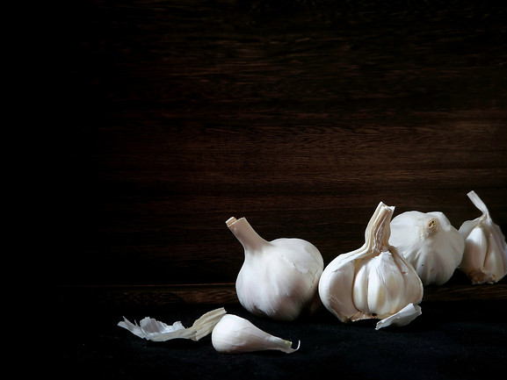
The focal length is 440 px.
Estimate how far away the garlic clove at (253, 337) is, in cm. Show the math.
Edge pixels: (211, 341), (300, 341)
True span ≈ 4.2 cm
Apparent span = 300 - 211 = 89 px
Depth = focal length · true span / apparent span = 440 · 4.2 / 89 = 20.8 cm
